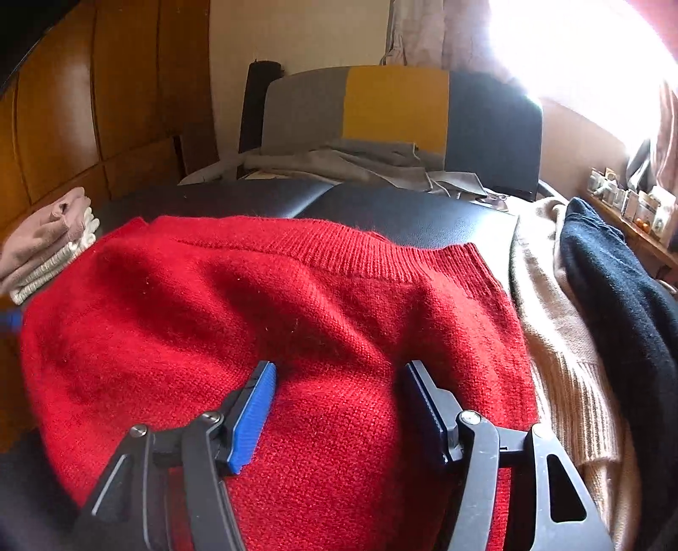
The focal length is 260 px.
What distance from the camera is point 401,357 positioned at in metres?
0.124

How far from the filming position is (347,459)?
83 mm

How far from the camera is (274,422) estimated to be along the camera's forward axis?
0.097 meters

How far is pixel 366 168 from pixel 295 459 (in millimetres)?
813

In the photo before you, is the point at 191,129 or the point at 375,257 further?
the point at 191,129

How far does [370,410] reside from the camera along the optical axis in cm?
9.9

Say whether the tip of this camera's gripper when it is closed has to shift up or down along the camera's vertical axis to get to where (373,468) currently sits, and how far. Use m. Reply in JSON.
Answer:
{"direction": "down", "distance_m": 0.029}

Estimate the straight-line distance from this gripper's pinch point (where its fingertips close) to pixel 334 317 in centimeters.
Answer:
2.5

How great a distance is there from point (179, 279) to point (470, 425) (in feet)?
0.552

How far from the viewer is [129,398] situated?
9.4cm

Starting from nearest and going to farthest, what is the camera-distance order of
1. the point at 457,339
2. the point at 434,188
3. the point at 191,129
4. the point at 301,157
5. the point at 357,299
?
the point at 457,339 → the point at 357,299 → the point at 434,188 → the point at 301,157 → the point at 191,129

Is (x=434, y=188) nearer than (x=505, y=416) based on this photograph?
No

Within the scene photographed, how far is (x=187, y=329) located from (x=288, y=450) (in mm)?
90

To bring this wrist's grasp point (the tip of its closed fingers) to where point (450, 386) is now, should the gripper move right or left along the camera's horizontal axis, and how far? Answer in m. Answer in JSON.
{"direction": "right", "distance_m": 0.048}

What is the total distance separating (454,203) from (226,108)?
1.436m

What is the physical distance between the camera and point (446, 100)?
2.173ft

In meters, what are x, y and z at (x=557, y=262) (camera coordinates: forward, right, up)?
(0.199, 0.230, 0.033)

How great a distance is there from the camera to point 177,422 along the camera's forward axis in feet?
0.299

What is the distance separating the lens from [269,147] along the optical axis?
0.959 m

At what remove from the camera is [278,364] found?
125 mm

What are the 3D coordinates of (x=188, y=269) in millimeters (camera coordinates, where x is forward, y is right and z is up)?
(150, -99, 16)

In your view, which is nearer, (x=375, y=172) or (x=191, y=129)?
(x=375, y=172)

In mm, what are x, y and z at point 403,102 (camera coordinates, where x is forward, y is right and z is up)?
(716, 229, 681)

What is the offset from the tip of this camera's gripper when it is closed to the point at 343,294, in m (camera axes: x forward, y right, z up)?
(0.015, 0.002, 0.037)

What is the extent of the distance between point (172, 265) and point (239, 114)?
1447mm

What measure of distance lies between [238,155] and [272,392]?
41.93 inches

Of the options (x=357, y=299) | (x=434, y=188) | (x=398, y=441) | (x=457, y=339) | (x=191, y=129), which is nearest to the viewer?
(x=398, y=441)
